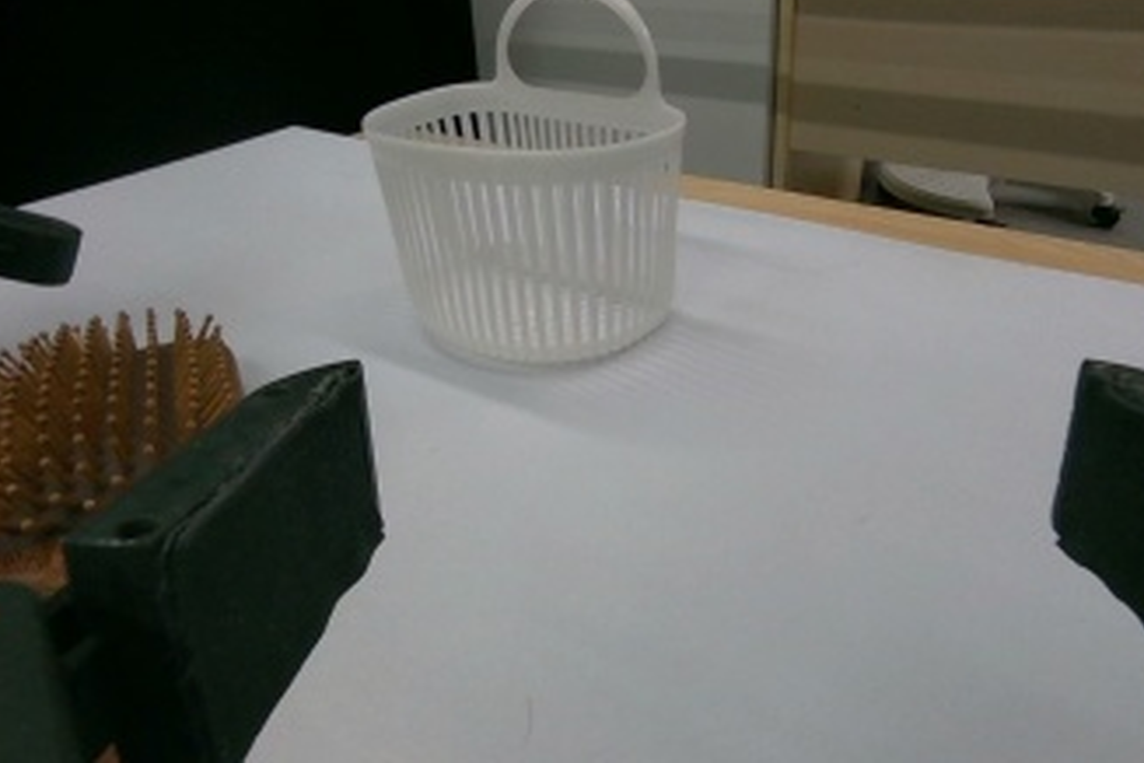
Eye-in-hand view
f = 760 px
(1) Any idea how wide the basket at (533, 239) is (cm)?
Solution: About 12.7 cm
